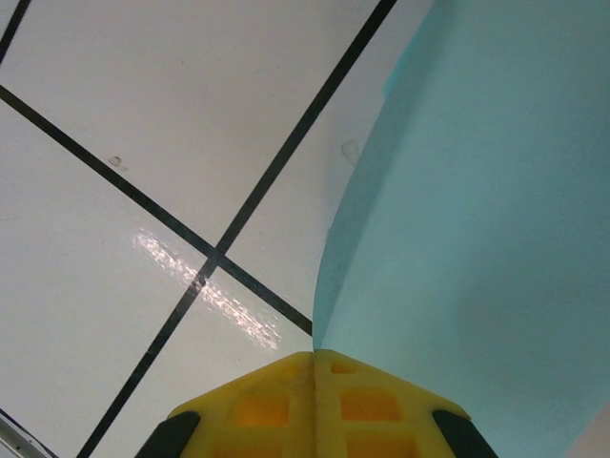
**Question:** What's the depth to the spot at (193, 218)? [centimeters]
**Answer:** 12.0 centimeters

**Question:** Ranking the spot at (568, 163) and the spot at (410, 410) by distance from the camera, which comes out farther?
**Answer:** The spot at (568, 163)

**Question:** From the viewpoint of this shot, is the spot at (80, 17) under 19 centimeters away?
**Answer:** Yes

**Question:** From the camera's point of view, which is nearer: the spot at (346, 397) or the spot at (553, 44)?
**Answer:** The spot at (346, 397)

**Question:** please estimate depth for the spot at (202, 358)
[centimeters]
**Answer:** 12.4 centimeters

